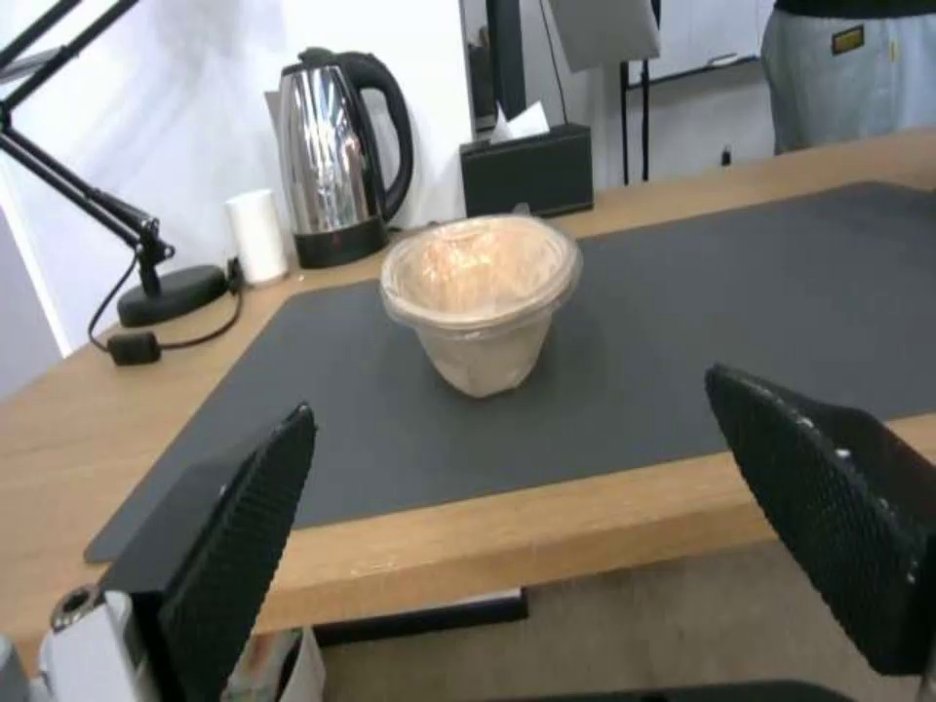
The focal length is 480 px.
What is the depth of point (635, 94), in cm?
257.8
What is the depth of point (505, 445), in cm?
29.2
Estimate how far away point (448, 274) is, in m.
0.437
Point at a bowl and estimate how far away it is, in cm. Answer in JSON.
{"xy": [479, 284], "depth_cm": 43.4}
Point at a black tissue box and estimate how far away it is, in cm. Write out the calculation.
Location: (541, 172)
Edges: (463, 181), (591, 166)
Span in the image = sqrt((591 - 463)^2 + (181 - 166)^2) = 129 px
Actual span: about 19.5 cm
Distance = focal length * actual span / span in the image = 480 * 19.5 / 129 = 72.6 cm
